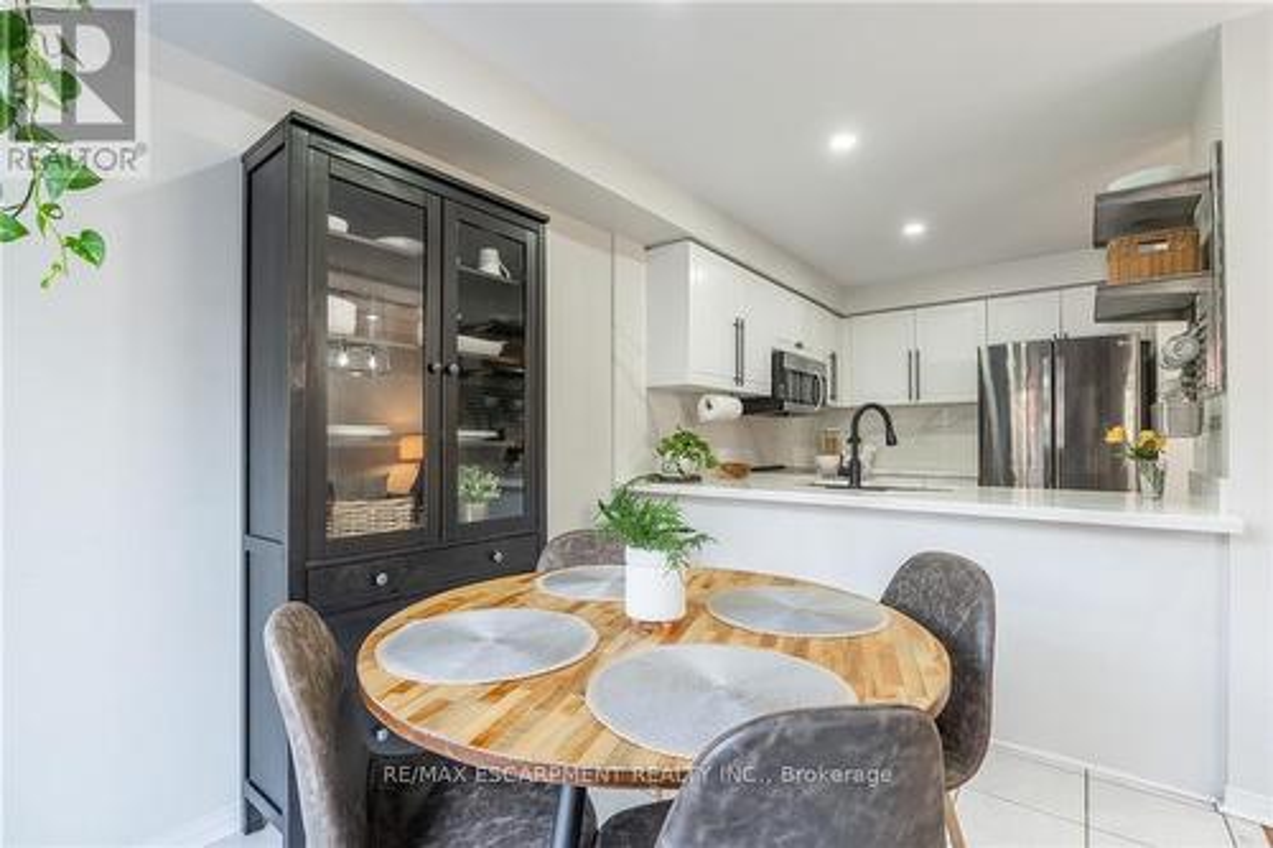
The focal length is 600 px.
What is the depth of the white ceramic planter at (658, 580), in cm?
129.0
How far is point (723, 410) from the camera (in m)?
3.510
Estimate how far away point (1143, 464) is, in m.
2.395
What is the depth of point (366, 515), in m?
1.792
